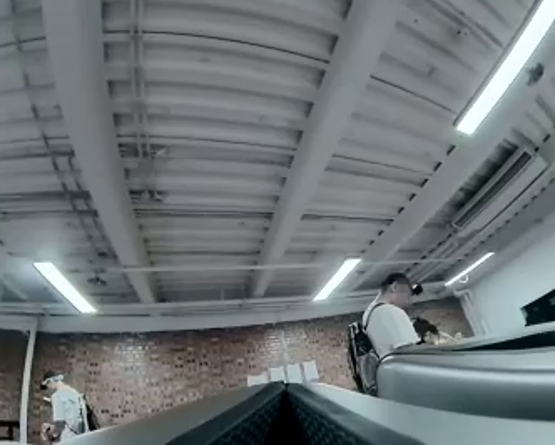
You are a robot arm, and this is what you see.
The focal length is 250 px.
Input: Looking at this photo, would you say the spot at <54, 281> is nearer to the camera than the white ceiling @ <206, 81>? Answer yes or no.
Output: No.
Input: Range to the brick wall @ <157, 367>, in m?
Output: Around 3.07 meters.
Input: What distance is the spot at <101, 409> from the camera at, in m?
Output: Around 2.46 meters.
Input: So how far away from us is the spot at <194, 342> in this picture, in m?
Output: Around 3.46 meters.
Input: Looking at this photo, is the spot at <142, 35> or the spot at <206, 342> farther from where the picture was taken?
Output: The spot at <206, 342>.
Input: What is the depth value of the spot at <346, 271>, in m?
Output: Around 2.84 meters.
